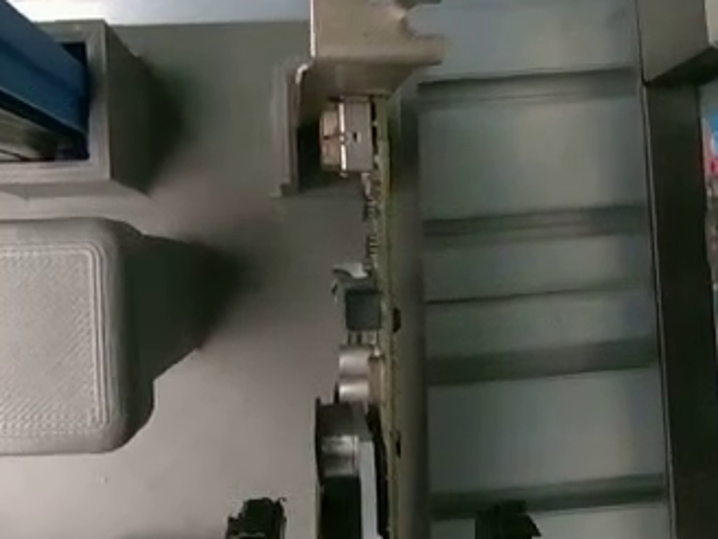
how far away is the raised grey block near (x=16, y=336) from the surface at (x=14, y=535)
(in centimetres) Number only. 16.5
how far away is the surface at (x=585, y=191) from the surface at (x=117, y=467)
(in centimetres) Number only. 15.6
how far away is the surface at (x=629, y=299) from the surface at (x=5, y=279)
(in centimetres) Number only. 19.4
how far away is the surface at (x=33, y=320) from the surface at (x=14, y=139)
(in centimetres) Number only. 9.4
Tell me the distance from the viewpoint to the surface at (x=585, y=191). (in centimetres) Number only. 25.2
